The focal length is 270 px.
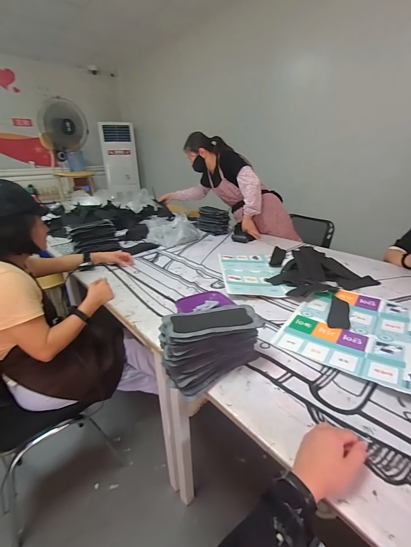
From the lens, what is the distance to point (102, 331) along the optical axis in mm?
1104

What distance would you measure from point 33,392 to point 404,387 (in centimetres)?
116.3

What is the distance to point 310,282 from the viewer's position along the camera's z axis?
3.527ft

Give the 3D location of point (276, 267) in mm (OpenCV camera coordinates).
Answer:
(348, -28, 1303)

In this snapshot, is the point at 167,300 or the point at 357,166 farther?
the point at 357,166

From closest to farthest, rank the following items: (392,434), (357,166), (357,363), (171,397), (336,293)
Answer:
(392,434)
(357,363)
(171,397)
(336,293)
(357,166)

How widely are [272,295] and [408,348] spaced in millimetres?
449

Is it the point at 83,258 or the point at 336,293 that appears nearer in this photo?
the point at 336,293

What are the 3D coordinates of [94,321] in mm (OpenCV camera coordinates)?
(-451, 195, 1074)

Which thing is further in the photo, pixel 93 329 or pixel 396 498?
pixel 93 329

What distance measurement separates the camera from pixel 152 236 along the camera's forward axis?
1.765 m

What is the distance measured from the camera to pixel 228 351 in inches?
26.74

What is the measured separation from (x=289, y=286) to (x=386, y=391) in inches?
20.70

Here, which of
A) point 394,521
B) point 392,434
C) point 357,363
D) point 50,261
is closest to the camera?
point 394,521

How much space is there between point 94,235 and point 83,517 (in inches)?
53.63

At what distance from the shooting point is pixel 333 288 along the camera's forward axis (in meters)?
1.087

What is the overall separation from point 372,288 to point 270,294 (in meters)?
0.439

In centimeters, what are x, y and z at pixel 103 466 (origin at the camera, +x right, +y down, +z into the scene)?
(-47.9, 91.0, 124.5)

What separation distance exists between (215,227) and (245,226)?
0.225 m

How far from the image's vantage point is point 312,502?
1.313 feet

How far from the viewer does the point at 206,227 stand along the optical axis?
1961 millimetres

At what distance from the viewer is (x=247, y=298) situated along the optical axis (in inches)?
41.09

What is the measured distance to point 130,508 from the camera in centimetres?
116.9
